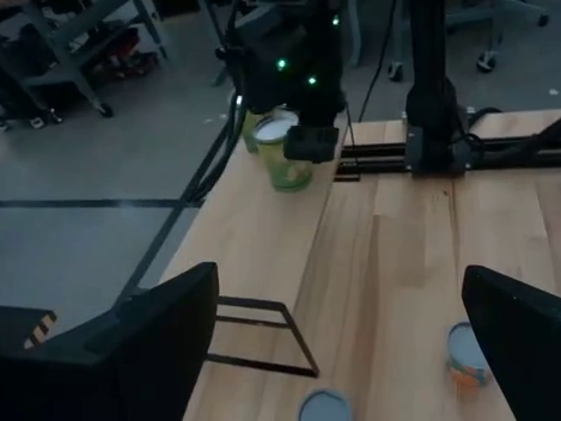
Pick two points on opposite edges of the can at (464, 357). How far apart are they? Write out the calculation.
True span: about 7.2 cm
Opposite edges: (452, 329), (476, 386)
Apparent span = sqrt((476 - 452)^2 + (386 - 329)^2) = 62 px
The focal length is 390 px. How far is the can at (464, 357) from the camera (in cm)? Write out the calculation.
Depth = focal length * true span / apparent span = 390 * 7.2 / 62 = 45.3 cm
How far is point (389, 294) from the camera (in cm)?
59.6
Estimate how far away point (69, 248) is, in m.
2.256
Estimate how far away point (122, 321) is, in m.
0.070
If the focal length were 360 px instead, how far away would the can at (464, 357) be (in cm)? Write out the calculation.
Depth = focal length * true span / apparent span = 360 * 7.2 / 62 = 41.8 cm
